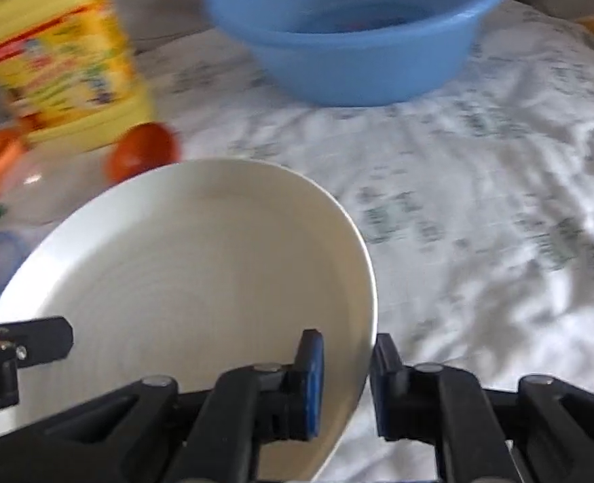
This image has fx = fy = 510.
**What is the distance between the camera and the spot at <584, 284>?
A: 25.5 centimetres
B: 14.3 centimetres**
A

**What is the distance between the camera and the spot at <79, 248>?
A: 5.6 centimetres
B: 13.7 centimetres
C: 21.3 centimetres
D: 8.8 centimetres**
C

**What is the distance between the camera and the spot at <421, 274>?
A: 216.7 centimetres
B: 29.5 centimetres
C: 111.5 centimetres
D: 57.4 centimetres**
B

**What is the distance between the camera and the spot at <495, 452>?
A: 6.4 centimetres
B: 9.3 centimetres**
A

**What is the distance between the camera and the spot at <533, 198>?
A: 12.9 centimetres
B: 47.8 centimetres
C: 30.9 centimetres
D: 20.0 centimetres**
C

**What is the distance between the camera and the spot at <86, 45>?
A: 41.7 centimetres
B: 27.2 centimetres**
A

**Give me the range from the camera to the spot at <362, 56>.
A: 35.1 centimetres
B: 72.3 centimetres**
A

